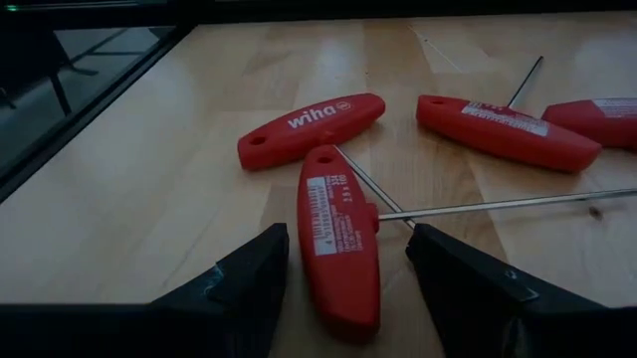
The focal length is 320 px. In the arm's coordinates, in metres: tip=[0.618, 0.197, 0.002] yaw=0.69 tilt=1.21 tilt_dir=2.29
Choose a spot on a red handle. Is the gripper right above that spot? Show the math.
Red handle: at (336, 219)
Where the gripper would land: (352, 235)
Gap right in the picture ≈ -0.005 m
Gap up in the picture ≈ -0.001 m
Picture right, in the arm's axes = (cos(yaw), sin(yaw)) = (cos(0.69), sin(0.69)) = (0.771, 0.637)
Picture up, in the arm's axes = (-sin(yaw), cos(yaw)) = (-0.637, 0.771)
Move = gap right · picture right + gap up · picture up = -0.005 · (0.771, 0.637) + (-0.001) · (-0.637, 0.771) = (-0.003, -0.004) m
New position = tip + move = (0.618, 0.197) + (-0.003, -0.004) = (0.615, 0.193) m
Length of the move = √((-0.003)² + (-0.004)²) = 0.005 m
Lined up (within 0.02 m)? 0.005 < 0.02, so yes
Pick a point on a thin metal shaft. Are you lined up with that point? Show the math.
Thin metal shaft: at (595, 195)
Where the gripper would land: (352, 235)
Gap right in the picture ≈ 0.094 m
Gap up in the picture ≈ 0.018 m
Picture right, in the arm's axes = (cos(yaw), sin(yaw)) = (cos(0.69), sin(0.69)) = (0.771, 0.637)
Picture up, in the arm's axes = (-sin(yaw), cos(yaw)) = (-0.637, 0.771)
Move = gap right · picture right + gap up · picture up = 0.094 · (0.771, 0.637) + 0.018 · (-0.637, 0.771) = (0.061, 0.074) m
New position = tip + move = (0.618, 0.197) + (0.061, 0.074) = (0.679, 0.271) m
Length of the move = √(0.061² + 0.074²) = 0.096 m
Lined up (within 0.02 m)? 0.096 ≥ 0.02, so no
